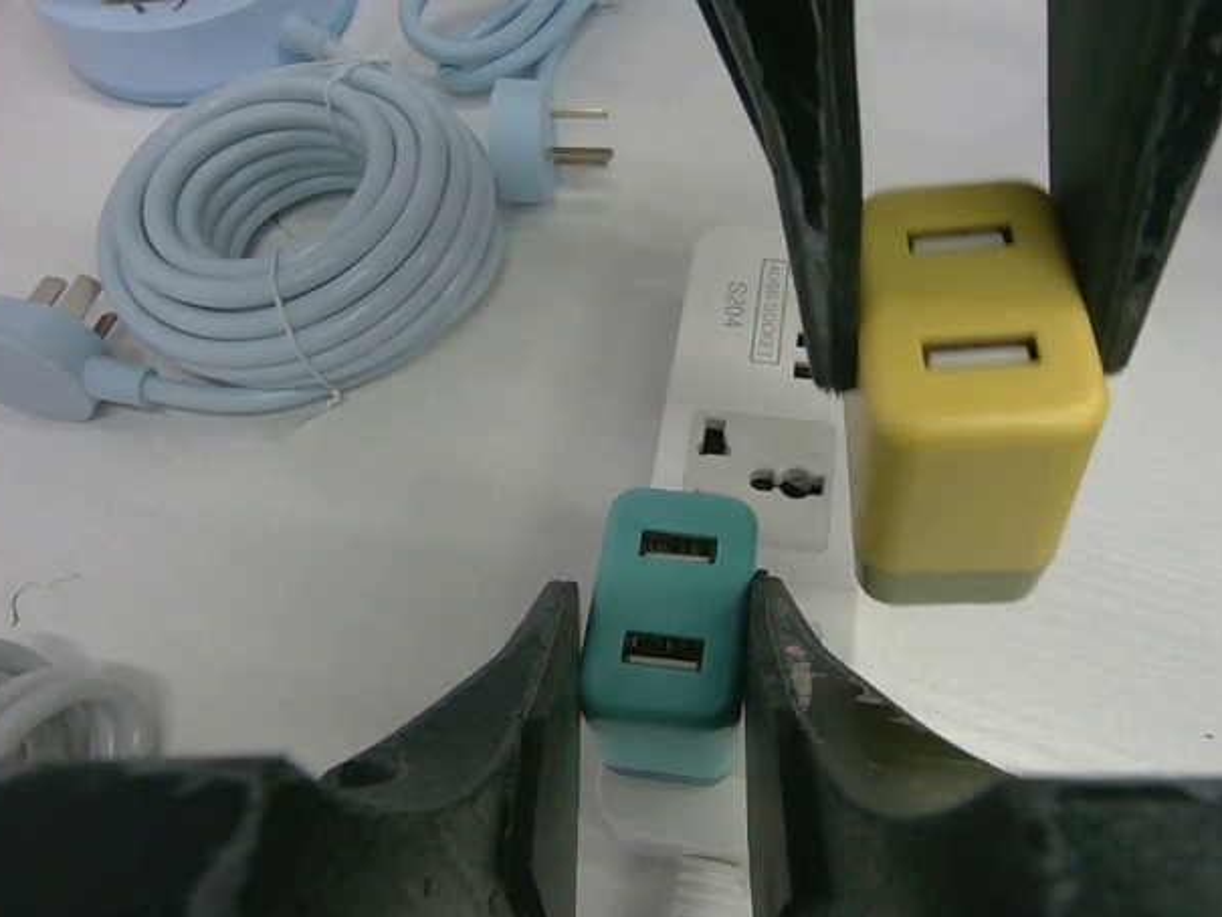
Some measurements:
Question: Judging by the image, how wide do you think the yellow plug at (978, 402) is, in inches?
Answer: I'd say 1 in.

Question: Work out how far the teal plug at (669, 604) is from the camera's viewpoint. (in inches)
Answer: The camera is 5 in from the teal plug at (669, 604).

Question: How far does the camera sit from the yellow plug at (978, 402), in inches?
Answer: About 4 in from the camera.

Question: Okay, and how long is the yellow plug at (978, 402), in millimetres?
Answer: Around 54 mm, longest side.

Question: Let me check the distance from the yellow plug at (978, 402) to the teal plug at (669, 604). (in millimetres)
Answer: Straight line: 62 mm.

